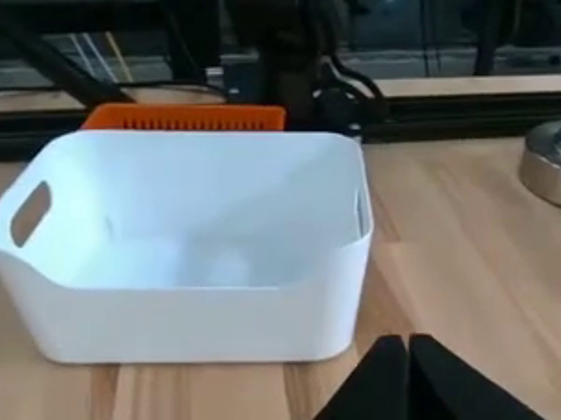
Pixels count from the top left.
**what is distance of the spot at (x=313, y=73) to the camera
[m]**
0.560m

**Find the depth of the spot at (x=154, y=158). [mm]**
411mm

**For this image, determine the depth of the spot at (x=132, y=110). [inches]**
19.9in

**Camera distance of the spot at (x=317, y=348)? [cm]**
32.4cm

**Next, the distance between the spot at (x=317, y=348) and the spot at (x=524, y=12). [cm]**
342.3cm

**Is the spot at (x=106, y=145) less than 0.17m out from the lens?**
no

